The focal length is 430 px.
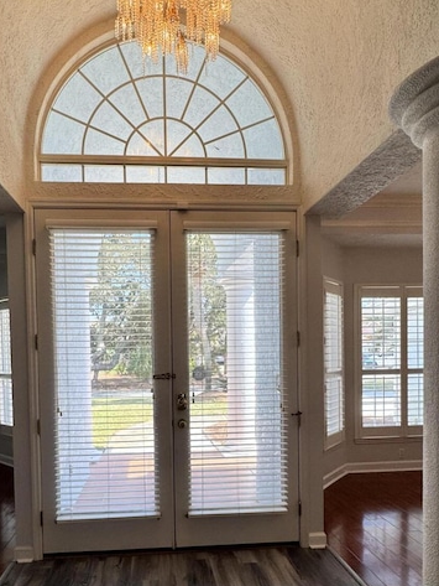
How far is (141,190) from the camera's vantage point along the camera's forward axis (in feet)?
9.72

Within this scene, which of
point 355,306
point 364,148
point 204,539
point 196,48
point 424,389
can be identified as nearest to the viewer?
point 424,389

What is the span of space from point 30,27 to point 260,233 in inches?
69.3

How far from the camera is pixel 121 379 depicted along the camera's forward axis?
274 cm

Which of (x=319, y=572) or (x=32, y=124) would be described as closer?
(x=319, y=572)

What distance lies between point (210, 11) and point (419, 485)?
4315 millimetres

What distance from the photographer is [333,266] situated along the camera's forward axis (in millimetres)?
4797

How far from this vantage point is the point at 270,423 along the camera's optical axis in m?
2.87

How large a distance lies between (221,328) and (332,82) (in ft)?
4.92

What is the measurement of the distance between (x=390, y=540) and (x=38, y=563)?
8.13ft

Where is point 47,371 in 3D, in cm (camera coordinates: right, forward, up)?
(-113, 270, -52)

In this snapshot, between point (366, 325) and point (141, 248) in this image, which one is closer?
point (141, 248)

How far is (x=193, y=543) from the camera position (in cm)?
269

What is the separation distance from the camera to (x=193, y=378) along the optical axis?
2831 millimetres

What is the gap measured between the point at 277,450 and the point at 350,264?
280 cm

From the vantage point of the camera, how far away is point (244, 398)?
2869 mm

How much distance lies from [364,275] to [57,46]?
3653mm

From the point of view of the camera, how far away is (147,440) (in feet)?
8.89

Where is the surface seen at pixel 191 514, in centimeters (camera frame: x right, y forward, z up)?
(-19, 271, -150)

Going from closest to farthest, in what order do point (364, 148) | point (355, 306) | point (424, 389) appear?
point (424, 389) → point (364, 148) → point (355, 306)

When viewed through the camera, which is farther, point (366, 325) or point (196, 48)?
point (366, 325)

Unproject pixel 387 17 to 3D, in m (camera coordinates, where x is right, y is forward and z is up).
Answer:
(0.68, 2.09, 1.10)

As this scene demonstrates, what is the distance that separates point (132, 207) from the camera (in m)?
2.93
